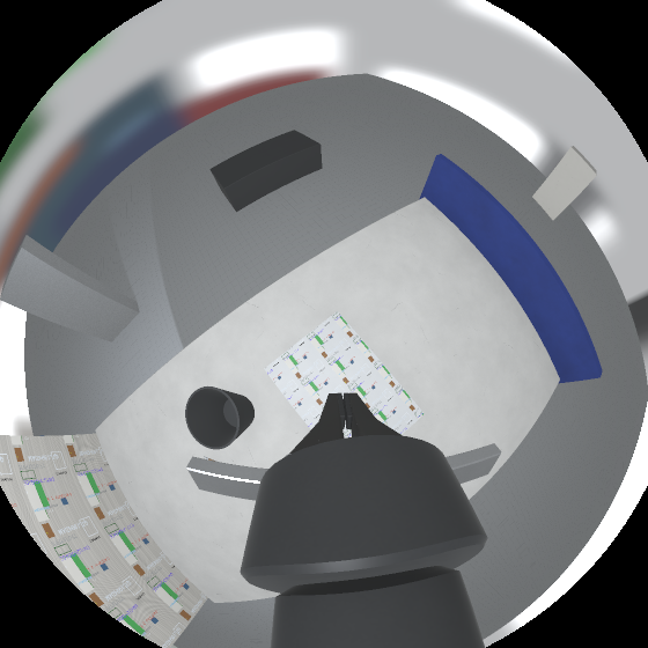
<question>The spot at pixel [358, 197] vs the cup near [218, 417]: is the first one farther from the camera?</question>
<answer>yes</answer>
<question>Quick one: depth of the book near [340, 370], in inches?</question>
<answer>13 inches</answer>
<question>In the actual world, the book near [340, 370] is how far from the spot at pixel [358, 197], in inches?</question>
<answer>61 inches</answer>
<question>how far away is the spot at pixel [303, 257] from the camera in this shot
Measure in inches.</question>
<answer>53 inches</answer>
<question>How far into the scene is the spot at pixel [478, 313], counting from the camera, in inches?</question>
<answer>14 inches</answer>
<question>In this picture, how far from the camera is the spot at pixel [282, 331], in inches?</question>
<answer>14 inches</answer>
